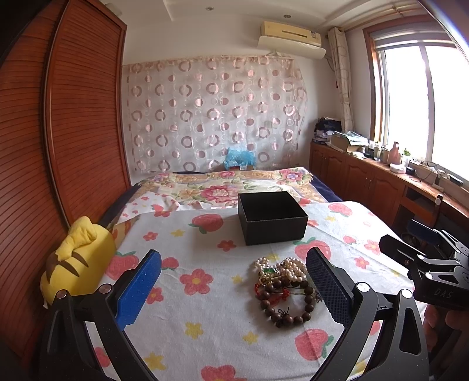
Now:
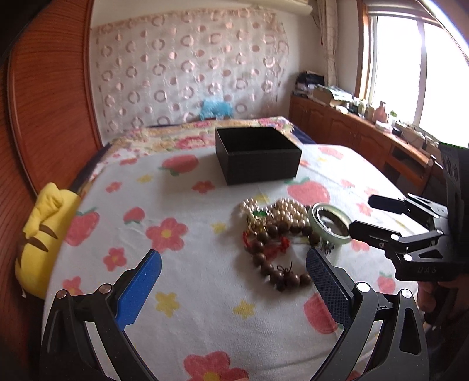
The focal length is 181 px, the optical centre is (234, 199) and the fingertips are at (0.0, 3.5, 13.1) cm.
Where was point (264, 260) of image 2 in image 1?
[268, 305]
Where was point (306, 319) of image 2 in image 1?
[296, 348]
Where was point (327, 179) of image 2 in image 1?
[331, 237]
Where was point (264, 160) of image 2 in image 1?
[277, 226]
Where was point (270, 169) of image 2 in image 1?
[281, 233]
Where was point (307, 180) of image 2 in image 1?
[313, 240]
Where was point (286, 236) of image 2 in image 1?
[287, 288]
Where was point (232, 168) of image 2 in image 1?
[250, 232]
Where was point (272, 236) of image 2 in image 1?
[277, 288]
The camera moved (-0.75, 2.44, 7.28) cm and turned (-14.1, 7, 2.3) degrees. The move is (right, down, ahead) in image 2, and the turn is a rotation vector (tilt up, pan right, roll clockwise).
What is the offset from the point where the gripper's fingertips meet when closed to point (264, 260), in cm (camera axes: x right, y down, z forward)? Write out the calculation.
Match in image 1: (268, 305)
Lens distortion: too large to triangulate
Depth by eye: about 17.8 cm
Right of the camera: about 3.1 cm
Down from the camera: about 6.3 cm
From the fingertips = (right, down, depth) - fingertips = (3.1, 6.3, 17.8) - (0.0, 3.5, 13.1) = (3.1, 2.8, 4.7) cm
Is that point where the fingertips would close? no
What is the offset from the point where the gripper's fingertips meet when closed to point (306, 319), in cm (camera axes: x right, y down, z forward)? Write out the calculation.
Match in image 1: (296, 348)
Lens distortion: too large to triangulate
Depth by eye: about 13.2 cm
Right of the camera: about 6.8 cm
Down from the camera: about 11.3 cm
From the fingertips = (right, down, depth) - fingertips = (6.8, 11.3, 13.2) - (0.0, 3.5, 13.1) = (6.8, 7.8, 0.1) cm
Is that point where the fingertips would close? no
